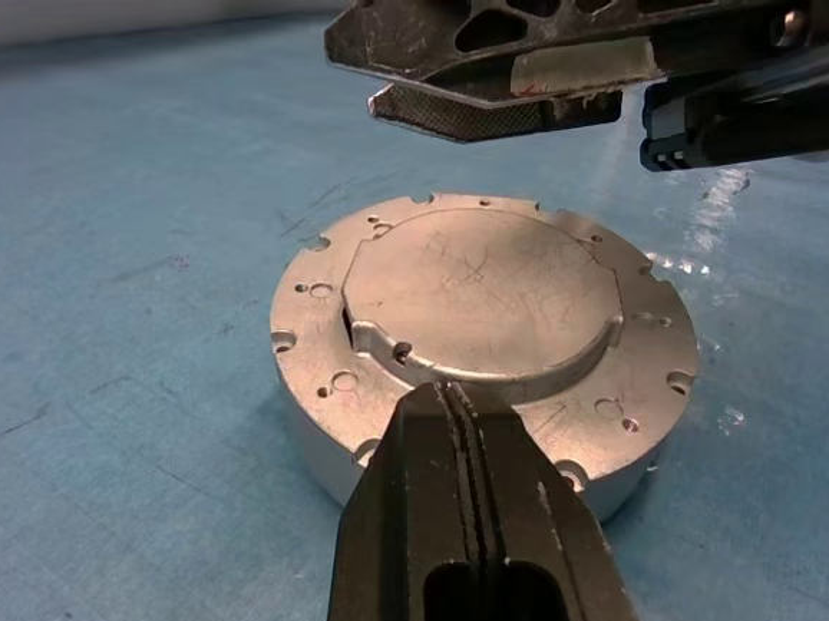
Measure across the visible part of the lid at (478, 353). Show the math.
Actual span ≈ 9.2 cm
Edge pixels: (271, 341), (698, 367)
Span in pixels = √((698 − 271)² + (367 − 341)²) = 428 px
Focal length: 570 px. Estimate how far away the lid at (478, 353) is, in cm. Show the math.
Depth = focal length × actual span ÷ span in pixels = 570 × 9.2 ÷ 428 = 12.3 cm
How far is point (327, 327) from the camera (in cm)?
12.8
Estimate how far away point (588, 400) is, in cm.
11.3
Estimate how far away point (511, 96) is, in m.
0.089
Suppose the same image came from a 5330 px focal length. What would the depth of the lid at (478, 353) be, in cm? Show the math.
Depth = focal length × actual span ÷ span in pixels = 5330 × 9.2 ÷ 428 = 114.6 cm
